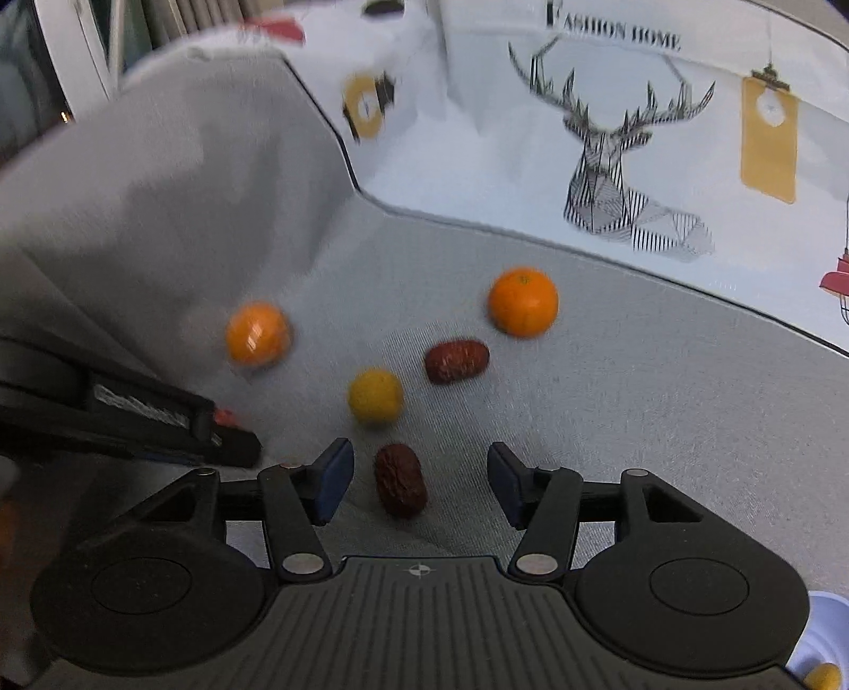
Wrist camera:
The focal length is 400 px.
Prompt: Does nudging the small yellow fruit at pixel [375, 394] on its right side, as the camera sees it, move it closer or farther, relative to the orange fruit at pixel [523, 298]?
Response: farther

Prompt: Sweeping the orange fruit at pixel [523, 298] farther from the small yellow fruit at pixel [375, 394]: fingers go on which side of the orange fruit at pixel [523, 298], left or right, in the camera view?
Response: left

